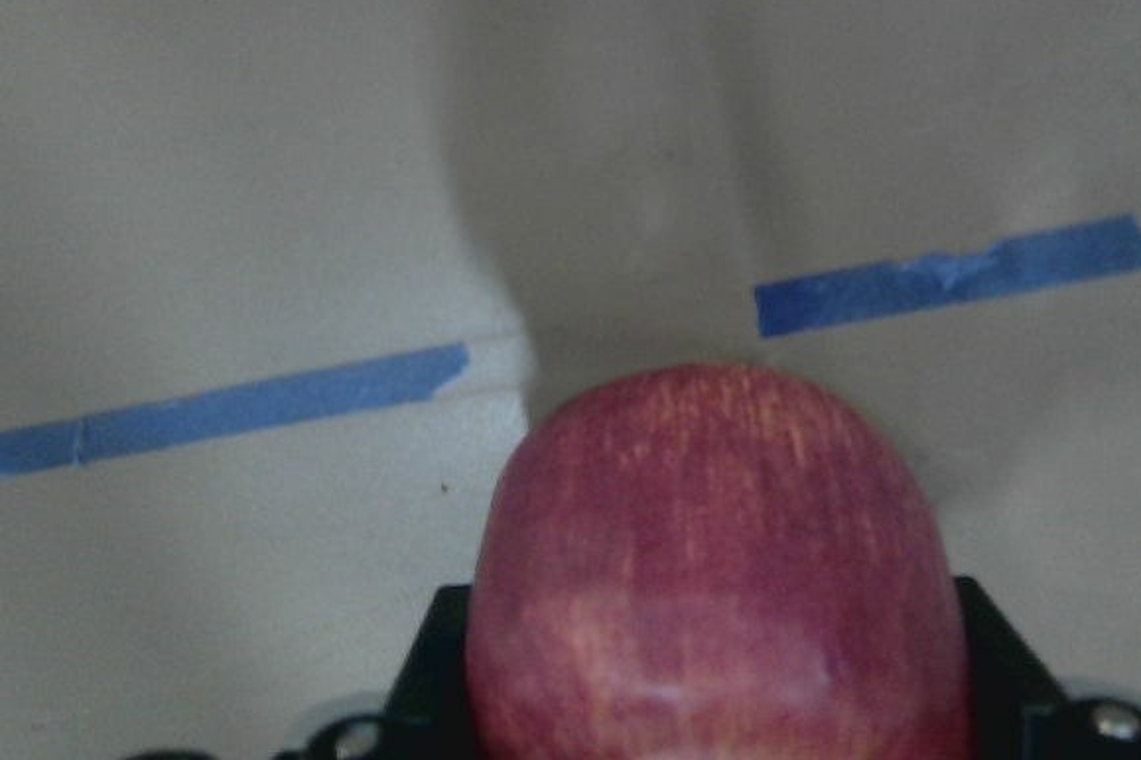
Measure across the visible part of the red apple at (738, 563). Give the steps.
Actual size ≈ 6.8 cm
Edge pixels: (479, 563), (944, 563)
Apparent size = 944 - 479 = 465 px
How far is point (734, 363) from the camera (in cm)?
15.3
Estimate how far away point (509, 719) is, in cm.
11.9
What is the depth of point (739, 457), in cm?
12.9
